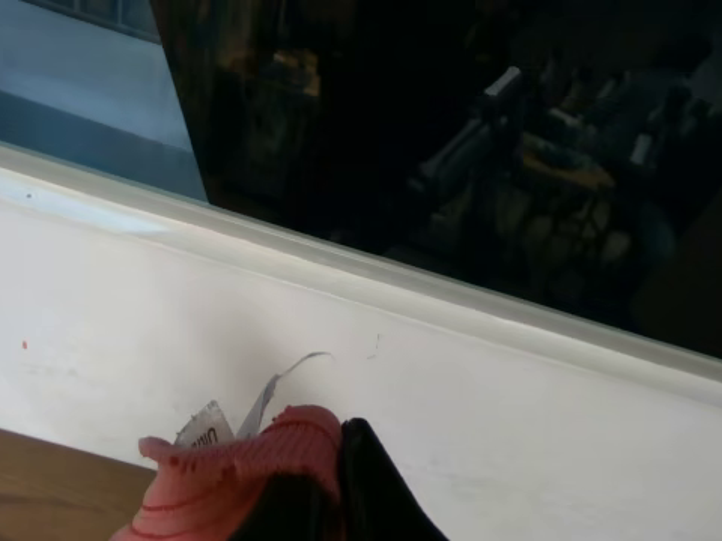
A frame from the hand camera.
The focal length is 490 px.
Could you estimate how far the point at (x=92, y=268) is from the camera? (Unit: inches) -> About 18.0 inches.
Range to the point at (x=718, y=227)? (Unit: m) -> 0.465 metres from the camera.
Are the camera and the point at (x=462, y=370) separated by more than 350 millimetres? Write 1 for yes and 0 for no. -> 1
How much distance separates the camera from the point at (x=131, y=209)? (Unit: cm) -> 42.8 centimetres, roughly.
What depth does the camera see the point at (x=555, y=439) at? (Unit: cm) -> The camera is 54.8 centimetres from the point at (x=555, y=439).
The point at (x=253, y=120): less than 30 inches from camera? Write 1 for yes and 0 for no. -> 1
